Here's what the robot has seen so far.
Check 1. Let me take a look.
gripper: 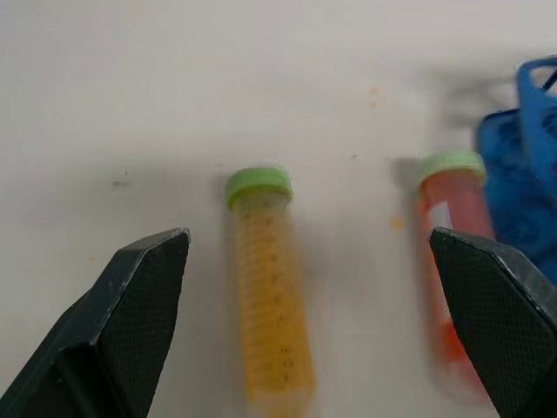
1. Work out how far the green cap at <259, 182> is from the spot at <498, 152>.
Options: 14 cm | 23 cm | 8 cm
14 cm
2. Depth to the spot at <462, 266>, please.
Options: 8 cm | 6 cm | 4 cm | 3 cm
8 cm
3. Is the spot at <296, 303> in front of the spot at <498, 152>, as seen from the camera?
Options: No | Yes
Yes
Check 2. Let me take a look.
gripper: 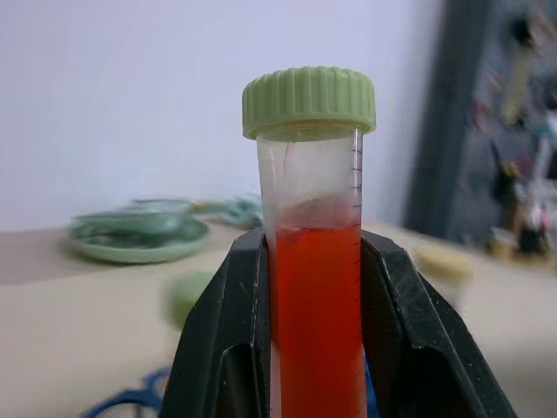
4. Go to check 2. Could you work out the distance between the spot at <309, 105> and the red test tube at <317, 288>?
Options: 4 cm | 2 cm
4 cm
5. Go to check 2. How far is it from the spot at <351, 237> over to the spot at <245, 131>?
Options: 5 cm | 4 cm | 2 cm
4 cm
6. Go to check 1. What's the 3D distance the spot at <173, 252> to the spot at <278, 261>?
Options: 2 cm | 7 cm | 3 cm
7 cm
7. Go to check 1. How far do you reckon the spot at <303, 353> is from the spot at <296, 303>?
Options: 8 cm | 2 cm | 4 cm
2 cm
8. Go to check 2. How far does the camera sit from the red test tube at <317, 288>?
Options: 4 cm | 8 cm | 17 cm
8 cm
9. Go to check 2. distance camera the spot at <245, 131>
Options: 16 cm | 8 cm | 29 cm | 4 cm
8 cm
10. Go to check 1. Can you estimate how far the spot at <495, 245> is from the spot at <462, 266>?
1 cm
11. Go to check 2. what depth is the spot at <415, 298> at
6 cm
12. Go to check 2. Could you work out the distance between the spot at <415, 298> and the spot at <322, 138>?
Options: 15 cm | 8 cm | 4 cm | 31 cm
4 cm
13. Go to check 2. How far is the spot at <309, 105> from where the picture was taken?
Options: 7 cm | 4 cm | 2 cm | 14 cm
7 cm
